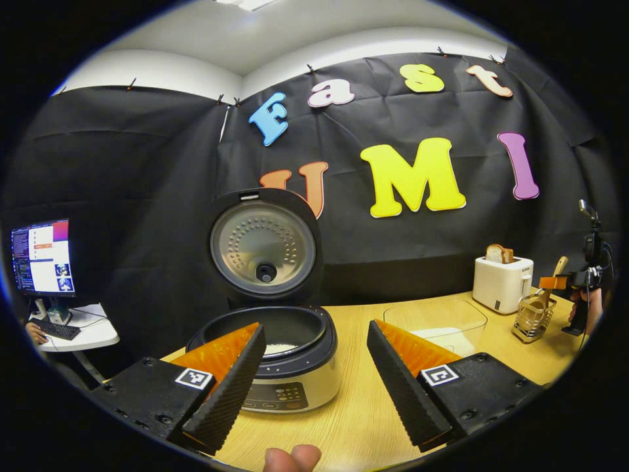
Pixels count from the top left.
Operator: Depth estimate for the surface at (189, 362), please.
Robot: The estimated depth of the surface at (189, 362) from the camera is 76 mm.
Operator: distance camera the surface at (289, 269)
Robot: The depth of the surface at (289, 269) is 382 mm.
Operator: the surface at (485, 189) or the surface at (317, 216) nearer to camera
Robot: For the surface at (485, 189) versus the surface at (317, 216), closer to the camera is the surface at (485, 189).
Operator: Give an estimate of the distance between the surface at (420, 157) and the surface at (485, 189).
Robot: As the crow flies, the surface at (420, 157) to the surface at (485, 189) is 261 mm.
